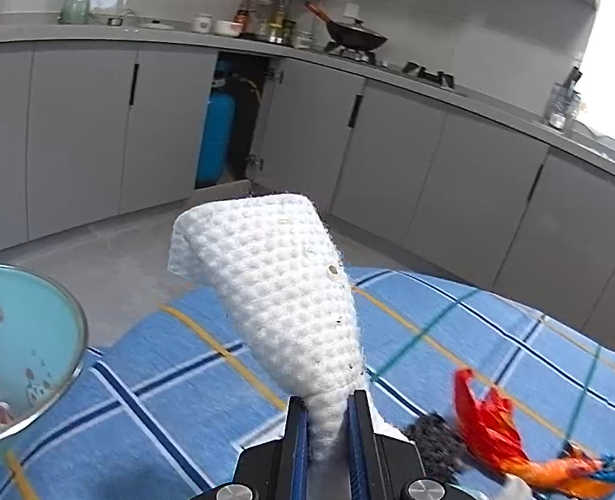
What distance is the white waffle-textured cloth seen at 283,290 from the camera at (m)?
0.123 meters
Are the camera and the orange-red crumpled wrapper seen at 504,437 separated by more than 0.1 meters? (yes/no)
yes
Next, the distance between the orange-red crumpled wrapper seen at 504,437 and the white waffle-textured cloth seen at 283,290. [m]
0.223 meters
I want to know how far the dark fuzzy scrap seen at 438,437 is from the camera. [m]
0.239 meters
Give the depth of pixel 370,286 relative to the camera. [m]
0.431 meters
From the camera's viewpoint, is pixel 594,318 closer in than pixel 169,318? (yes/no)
no
